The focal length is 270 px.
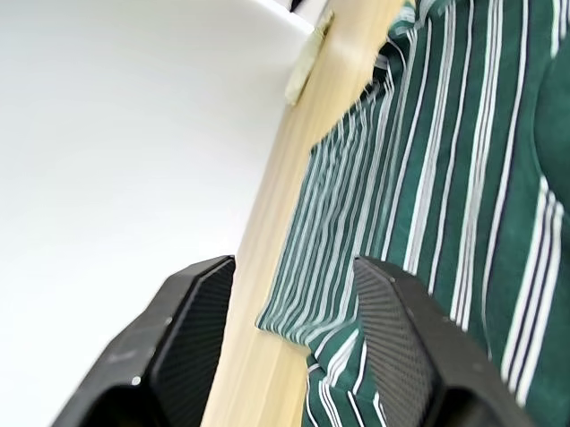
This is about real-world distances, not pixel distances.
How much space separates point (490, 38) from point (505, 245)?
5.76 inches

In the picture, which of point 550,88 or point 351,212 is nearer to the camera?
point 550,88

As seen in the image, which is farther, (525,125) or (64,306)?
(64,306)

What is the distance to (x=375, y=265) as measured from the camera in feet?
0.27

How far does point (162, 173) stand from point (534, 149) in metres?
0.72

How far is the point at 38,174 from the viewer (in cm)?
59.4

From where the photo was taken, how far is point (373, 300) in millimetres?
82

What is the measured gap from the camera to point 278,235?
516mm

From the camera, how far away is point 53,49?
66.5 cm

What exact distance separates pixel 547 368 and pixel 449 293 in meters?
0.05

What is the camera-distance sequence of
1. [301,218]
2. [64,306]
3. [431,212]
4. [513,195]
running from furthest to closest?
[64,306] → [301,218] → [431,212] → [513,195]

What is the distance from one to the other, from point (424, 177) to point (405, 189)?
0.02 m

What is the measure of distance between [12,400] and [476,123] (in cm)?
84.0

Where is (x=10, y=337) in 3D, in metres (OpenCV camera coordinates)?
(-0.539, 0.244, 0.514)

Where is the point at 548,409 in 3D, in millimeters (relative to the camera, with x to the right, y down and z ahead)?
(102, 75, 96)

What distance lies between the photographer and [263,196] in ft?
2.45

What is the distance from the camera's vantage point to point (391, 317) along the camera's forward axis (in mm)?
68

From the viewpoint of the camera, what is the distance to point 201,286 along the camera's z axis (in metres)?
0.07

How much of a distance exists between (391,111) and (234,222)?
0.55 meters

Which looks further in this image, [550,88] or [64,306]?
[64,306]

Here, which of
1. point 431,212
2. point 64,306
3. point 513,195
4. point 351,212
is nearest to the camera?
point 513,195

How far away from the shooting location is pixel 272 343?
354 mm

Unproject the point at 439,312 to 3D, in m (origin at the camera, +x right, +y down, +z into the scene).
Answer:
(0.037, 0.024, 0.063)
